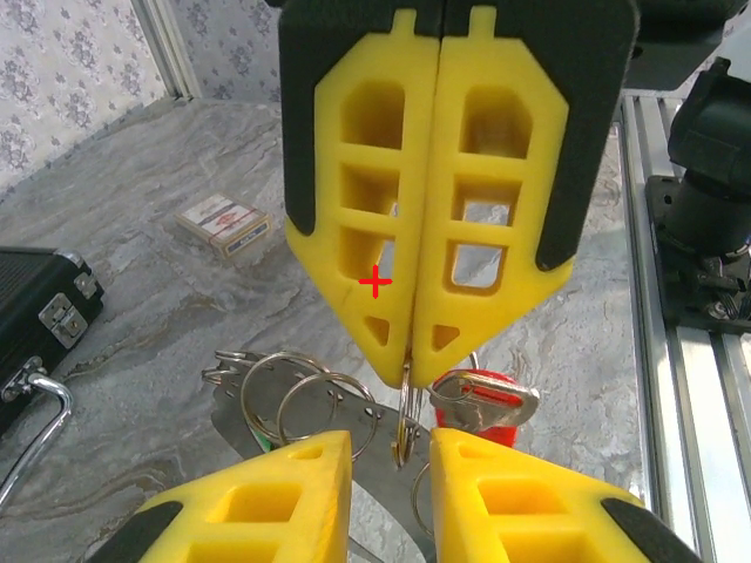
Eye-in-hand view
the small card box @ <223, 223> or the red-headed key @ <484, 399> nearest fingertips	The red-headed key.
